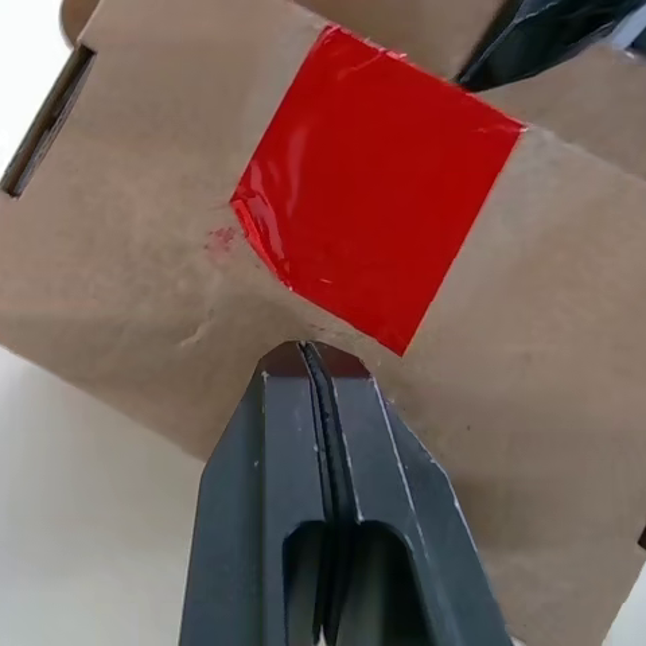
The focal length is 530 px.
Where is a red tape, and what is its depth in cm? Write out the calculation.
Location: (373, 168)
Opposite edges: (305, 297), (426, 74)
Size in the image = sqrt((426 - 305)^2 + (297 - 74)^2) = 254 px
Physical size: about 4.8 cm
Depth = focal length * physical size / size in the image = 530 * 4.8 / 254 = 10.0 cm
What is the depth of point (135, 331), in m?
0.102
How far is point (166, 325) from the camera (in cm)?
10.1
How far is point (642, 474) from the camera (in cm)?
9.6
